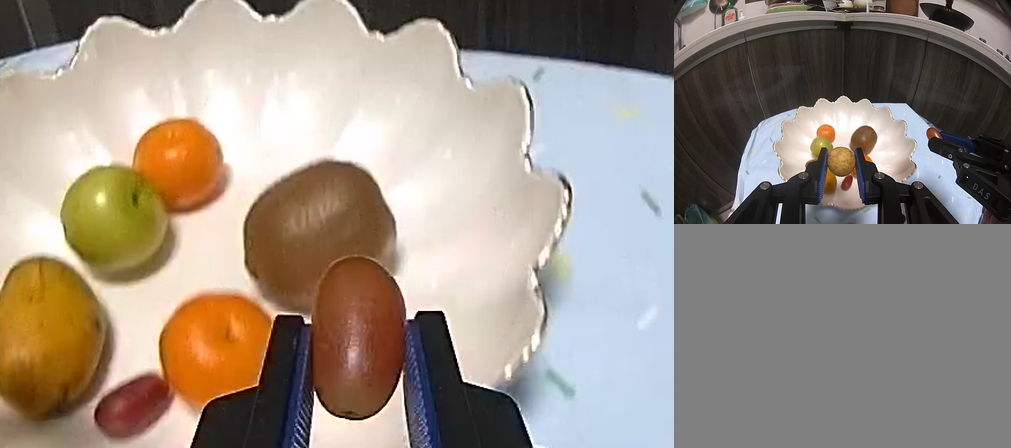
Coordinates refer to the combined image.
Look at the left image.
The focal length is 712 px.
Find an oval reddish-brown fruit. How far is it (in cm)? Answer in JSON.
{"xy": [360, 347], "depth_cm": 11.4}
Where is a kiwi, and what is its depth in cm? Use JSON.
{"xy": [320, 240], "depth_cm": 27.2}
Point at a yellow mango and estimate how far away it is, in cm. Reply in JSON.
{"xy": [43, 338], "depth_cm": 24.6}
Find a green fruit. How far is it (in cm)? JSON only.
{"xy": [112, 220], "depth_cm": 29.1}
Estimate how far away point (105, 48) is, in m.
0.360
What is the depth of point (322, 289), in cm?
12.4
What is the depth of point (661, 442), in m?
0.237
